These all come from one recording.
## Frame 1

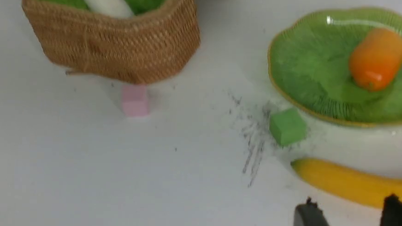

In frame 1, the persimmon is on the right.
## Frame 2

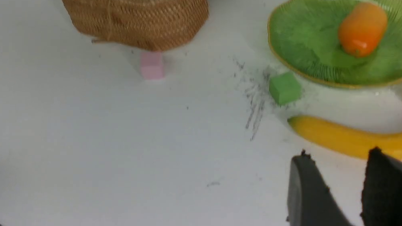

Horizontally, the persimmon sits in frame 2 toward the right.
